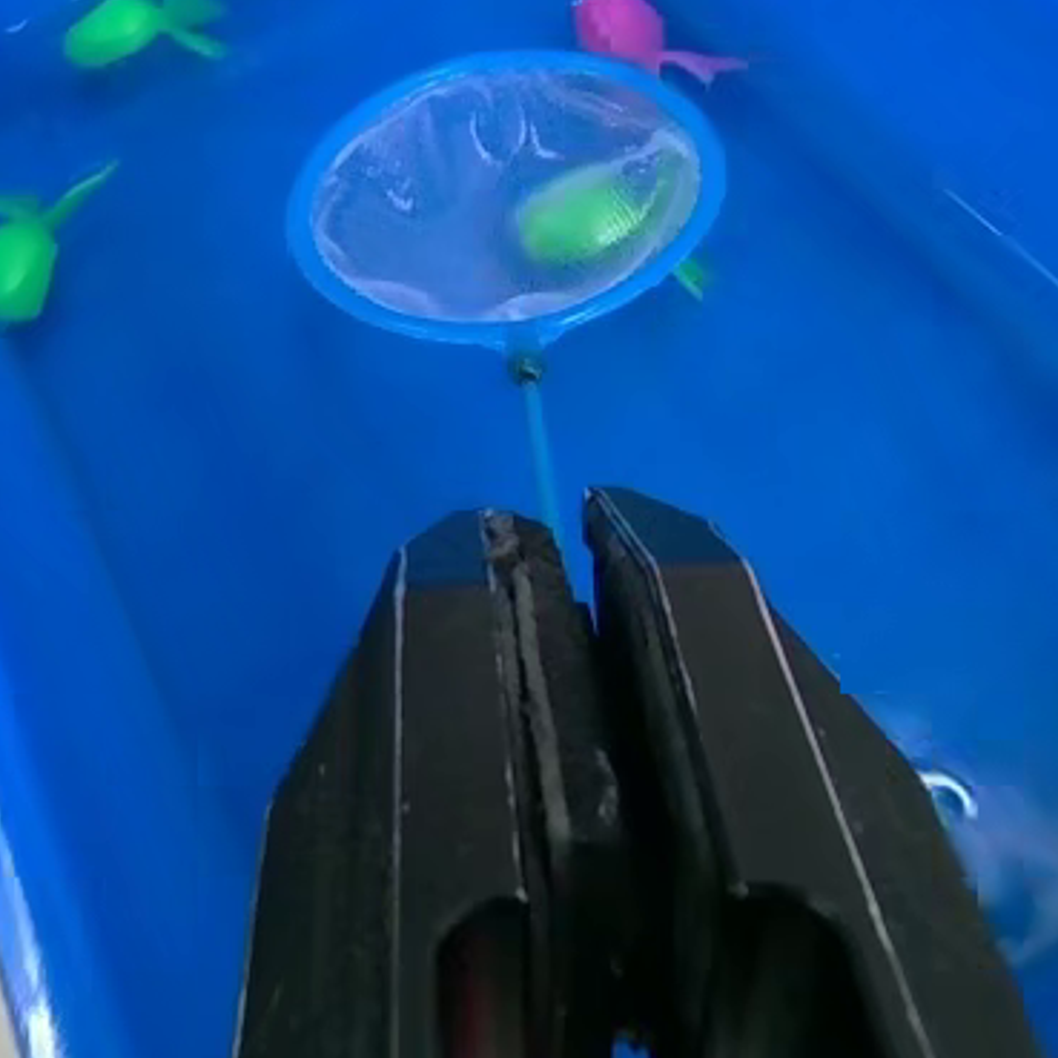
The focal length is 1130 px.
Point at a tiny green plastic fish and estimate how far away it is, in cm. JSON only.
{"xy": [124, 21], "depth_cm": 26.3}
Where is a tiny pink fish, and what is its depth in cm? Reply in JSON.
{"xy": [617, 21], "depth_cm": 24.0}
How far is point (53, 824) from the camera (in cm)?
12.3
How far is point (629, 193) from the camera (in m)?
0.190
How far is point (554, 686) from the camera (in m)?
0.068
